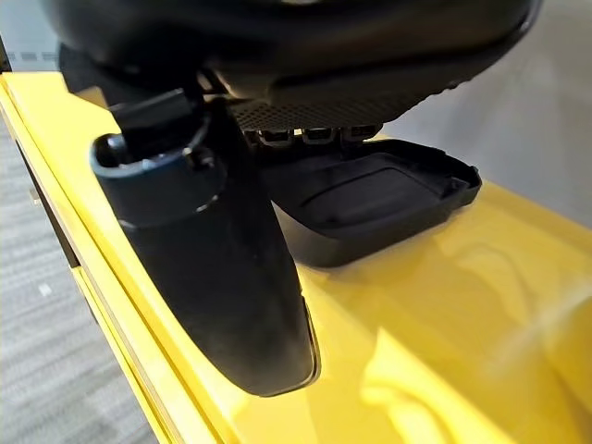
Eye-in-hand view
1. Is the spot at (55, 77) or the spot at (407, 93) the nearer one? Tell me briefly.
That would be the spot at (407, 93).
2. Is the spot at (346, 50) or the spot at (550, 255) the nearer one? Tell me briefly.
That would be the spot at (346, 50).
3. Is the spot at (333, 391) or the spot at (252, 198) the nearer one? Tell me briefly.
That would be the spot at (252, 198).
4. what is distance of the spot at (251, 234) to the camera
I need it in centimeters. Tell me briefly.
Maybe 6.8 cm.
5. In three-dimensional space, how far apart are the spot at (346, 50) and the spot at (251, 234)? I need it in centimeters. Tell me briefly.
The distance is about 4.2 cm.
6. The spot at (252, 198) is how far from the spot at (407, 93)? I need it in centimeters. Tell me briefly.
4.0 cm or so.
